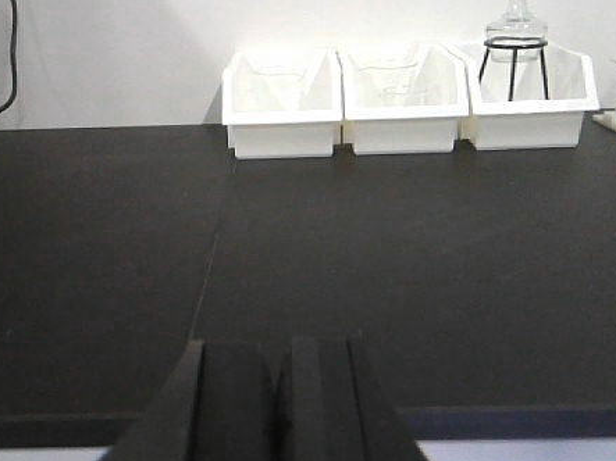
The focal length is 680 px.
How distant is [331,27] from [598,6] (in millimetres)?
398

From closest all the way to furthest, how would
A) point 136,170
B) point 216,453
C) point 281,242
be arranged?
1. point 216,453
2. point 281,242
3. point 136,170

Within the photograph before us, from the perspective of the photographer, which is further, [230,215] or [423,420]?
[230,215]

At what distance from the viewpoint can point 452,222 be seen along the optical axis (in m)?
0.690

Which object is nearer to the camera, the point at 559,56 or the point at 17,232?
the point at 17,232

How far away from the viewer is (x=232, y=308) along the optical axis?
0.539 m

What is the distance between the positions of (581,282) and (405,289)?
0.459ft

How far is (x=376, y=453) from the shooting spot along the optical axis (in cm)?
8.8

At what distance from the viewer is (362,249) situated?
24.98 inches

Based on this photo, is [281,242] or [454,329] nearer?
[454,329]

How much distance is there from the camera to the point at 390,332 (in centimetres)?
50.1

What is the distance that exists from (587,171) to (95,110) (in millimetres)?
735

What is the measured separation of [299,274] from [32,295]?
225mm

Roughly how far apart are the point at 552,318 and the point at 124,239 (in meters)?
0.395

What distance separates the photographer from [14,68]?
3.322 ft

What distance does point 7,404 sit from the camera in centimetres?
43.5

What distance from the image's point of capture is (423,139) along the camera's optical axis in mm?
903

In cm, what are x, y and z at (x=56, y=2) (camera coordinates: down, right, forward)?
(-34.9, -38.4, 103.0)

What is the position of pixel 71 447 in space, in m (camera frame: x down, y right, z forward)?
(0.138, -0.149, 0.435)

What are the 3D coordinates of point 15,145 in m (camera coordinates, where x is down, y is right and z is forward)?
(-0.129, -0.440, 1.020)

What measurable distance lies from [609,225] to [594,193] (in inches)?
3.49

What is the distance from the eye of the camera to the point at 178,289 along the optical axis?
57.2 centimetres

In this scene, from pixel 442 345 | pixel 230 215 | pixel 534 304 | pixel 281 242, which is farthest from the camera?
pixel 230 215
